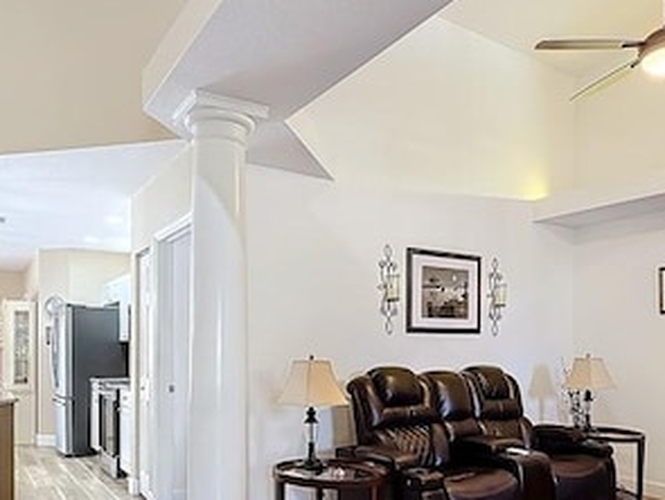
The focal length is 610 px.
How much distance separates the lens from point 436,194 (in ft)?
16.7

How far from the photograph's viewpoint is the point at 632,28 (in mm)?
5436

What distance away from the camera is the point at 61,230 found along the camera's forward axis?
6597mm

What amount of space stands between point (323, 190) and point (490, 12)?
2.15m

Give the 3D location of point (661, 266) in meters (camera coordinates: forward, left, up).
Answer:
(5.10, -2.80, -0.18)

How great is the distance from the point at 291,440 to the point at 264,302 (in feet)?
3.13

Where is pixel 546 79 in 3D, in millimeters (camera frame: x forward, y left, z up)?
(6147, -2072, 1561)

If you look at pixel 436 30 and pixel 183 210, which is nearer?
pixel 183 210

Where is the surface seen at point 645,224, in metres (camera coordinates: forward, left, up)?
(5.28, -2.72, 0.18)

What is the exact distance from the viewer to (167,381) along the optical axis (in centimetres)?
463

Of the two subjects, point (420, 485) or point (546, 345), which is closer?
point (420, 485)

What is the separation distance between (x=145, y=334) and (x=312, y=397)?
216 cm

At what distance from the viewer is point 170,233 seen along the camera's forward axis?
442 centimetres

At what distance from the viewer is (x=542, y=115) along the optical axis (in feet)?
19.9

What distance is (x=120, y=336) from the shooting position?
7.46m

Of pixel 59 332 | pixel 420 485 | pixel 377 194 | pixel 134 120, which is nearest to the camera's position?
pixel 420 485

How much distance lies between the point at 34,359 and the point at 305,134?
6.02m

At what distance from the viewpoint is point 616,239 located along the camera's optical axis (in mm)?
5492

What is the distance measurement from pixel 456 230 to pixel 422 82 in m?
1.26

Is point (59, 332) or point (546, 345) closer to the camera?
point (546, 345)

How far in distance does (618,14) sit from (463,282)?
97.5 inches

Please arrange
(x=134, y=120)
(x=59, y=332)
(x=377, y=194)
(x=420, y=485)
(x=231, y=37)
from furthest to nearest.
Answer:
(x=59, y=332), (x=377, y=194), (x=134, y=120), (x=420, y=485), (x=231, y=37)

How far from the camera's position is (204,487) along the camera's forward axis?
9.30 feet
